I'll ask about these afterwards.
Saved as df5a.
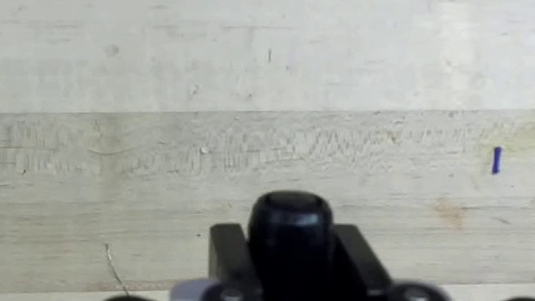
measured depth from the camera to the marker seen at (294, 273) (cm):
15.7
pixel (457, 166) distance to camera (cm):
36.6
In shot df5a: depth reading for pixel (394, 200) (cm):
36.0
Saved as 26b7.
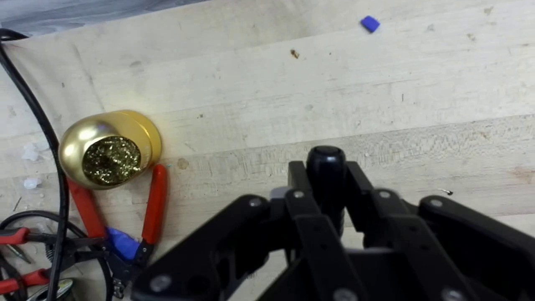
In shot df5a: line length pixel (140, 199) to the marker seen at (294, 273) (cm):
19.0
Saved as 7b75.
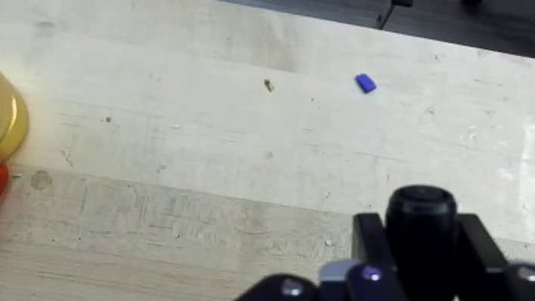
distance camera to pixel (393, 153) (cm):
36.5
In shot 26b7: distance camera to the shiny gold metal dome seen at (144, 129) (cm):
28.3
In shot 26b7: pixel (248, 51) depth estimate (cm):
27.2
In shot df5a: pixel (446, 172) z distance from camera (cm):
36.5
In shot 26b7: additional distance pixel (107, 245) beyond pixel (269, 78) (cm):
5.7
